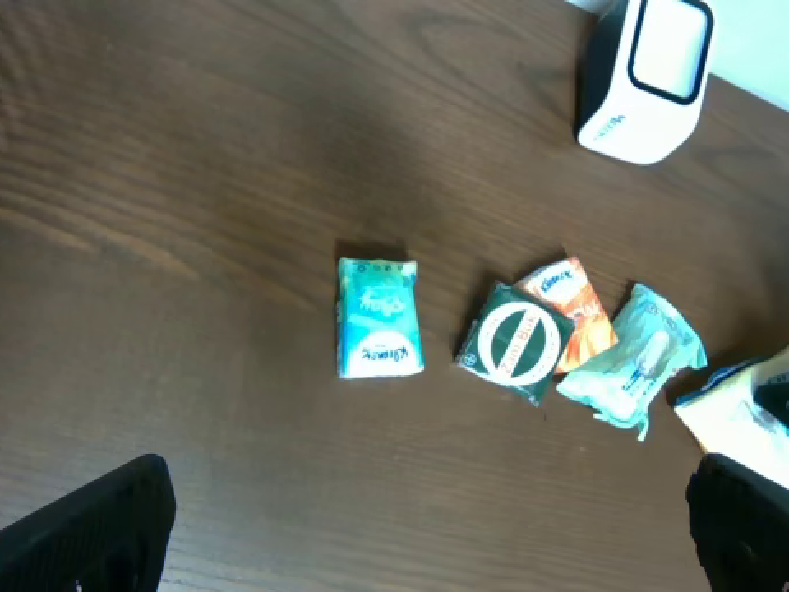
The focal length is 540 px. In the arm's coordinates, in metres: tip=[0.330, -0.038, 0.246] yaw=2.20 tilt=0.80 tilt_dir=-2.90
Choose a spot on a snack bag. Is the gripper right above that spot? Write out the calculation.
Snack bag: pixel (559, 285)
Where the gripper would land: (270, 454)
Error right in the picture ≈ 0.189 m
Error up in the picture ≈ 0.121 m
Picture right, in the arm's axes = (cos(yaw), sin(yaw)) = (cos(2.20), sin(2.20)) = (-0.589, 0.808)
Picture up, in the arm's axes = (-sin(yaw), cos(yaw)) = (-0.808, -0.589)
Move = error right * picture right + error up * picture up = 0.189 * (-0.589, 0.808) + 0.121 * (-0.808, -0.589) = (-0.209, 0.081) m
Target = tip + move = (0.330, -0.038) + (-0.209, 0.081) = (0.121, 0.043) m
Distance to move = sqrt((-0.209)^2 + 0.081^2) = 0.224 m
Lined up (within 0.02 m)? 0.224 >= 0.02, so no
